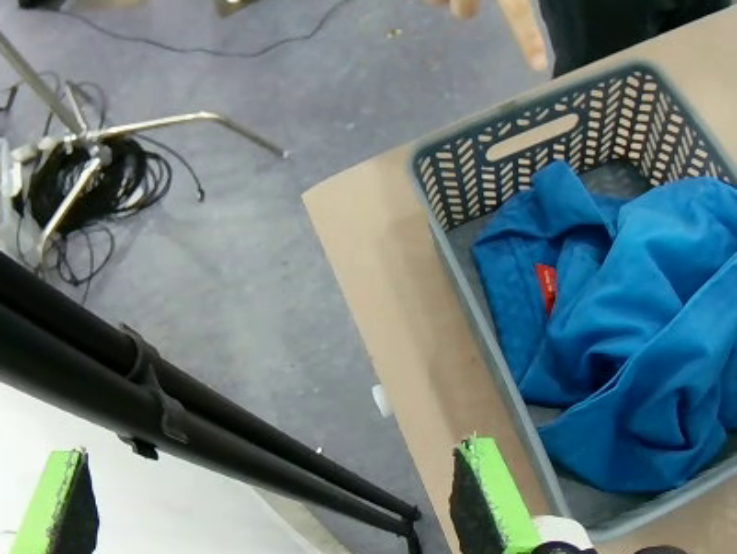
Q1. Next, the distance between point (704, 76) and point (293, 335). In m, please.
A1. 1.127m

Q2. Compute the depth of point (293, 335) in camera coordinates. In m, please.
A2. 1.546m

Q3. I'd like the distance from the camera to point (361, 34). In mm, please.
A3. 1887mm

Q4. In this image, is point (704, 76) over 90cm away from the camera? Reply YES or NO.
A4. NO

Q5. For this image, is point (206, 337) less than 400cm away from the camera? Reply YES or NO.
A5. YES

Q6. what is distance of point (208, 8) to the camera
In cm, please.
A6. 207.4cm

